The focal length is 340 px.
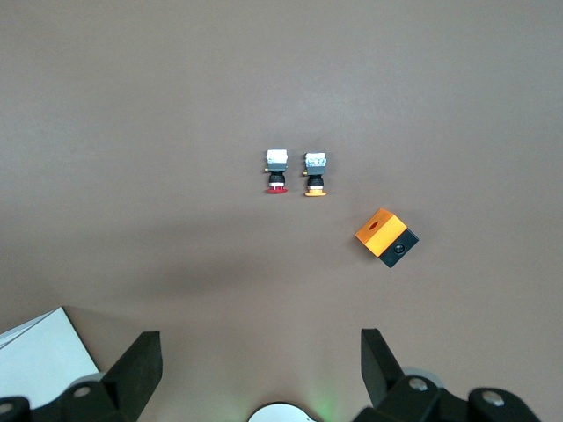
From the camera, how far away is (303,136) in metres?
0.62

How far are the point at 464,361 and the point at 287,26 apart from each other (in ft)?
2.44

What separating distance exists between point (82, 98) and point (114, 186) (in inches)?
6.48

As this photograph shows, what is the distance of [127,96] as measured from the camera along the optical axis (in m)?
0.60

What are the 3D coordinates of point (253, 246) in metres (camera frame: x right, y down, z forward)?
(-0.057, 0.065, 0.651)

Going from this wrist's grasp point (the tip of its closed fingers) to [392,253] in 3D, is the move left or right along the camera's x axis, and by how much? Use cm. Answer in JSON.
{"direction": "right", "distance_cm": 19.7}

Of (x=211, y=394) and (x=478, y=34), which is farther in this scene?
(x=211, y=394)

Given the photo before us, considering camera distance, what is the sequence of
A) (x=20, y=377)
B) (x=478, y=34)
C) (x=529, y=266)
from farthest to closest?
(x=529, y=266) > (x=478, y=34) > (x=20, y=377)

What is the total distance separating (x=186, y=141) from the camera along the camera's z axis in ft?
2.02

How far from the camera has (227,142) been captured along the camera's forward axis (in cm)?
61.7

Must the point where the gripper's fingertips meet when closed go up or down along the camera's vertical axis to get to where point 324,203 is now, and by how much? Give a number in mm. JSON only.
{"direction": "up", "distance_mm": 76}

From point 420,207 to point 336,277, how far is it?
20.9 centimetres

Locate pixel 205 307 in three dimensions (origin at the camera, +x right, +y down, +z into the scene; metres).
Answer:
(-0.154, 0.187, 0.669)

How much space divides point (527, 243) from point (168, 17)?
0.79m

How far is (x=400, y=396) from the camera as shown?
0.328 feet

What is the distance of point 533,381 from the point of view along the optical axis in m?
0.71

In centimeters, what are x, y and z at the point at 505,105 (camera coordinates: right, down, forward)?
(40.5, -19.6, 61.6)

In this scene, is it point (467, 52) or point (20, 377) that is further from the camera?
point (467, 52)

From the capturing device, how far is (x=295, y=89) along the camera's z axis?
604mm

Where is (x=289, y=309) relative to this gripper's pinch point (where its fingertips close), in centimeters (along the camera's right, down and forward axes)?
(2.3, 13.4, 51.1)

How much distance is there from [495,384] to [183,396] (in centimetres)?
65.8

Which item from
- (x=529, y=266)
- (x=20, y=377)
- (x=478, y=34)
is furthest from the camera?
(x=529, y=266)

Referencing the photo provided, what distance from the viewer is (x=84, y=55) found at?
23.09 inches

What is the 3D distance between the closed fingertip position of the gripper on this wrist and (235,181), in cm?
48.6

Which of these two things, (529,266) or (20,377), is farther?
(529,266)

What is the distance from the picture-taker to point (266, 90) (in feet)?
1.98

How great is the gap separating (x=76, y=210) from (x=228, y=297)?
1.075 ft
